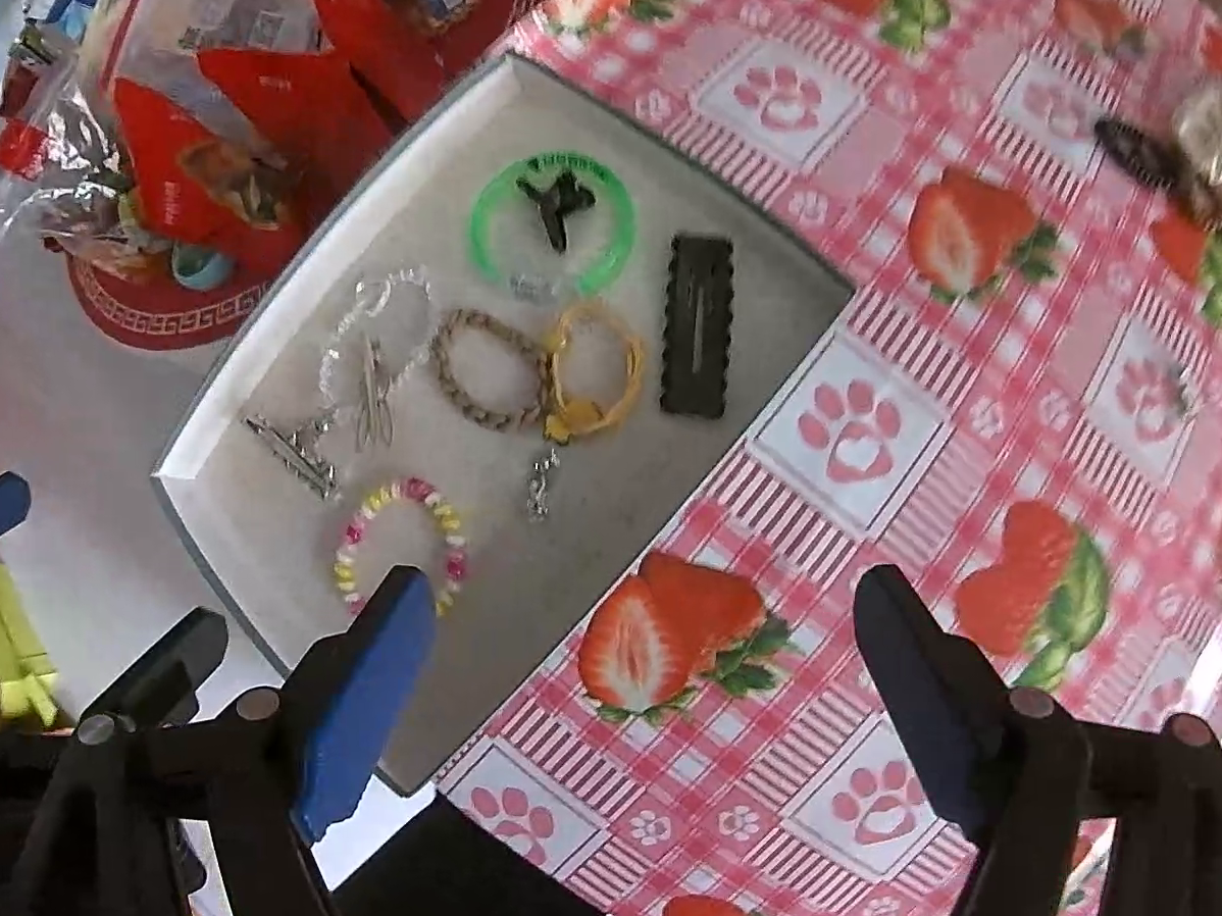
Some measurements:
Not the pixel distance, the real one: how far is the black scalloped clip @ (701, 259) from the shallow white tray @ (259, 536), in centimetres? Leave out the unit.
25.8
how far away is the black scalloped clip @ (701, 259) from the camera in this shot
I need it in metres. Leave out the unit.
0.270
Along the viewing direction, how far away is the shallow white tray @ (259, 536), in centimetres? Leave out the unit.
27.5
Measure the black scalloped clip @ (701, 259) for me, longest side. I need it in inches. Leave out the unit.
3.1
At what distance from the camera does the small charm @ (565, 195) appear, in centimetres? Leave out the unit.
27.3
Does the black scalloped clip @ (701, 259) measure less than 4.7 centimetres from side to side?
Yep.
